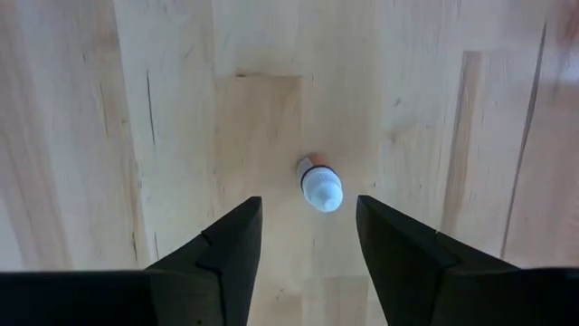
The width of the white cap located at 320,184 is 0.7 inches.
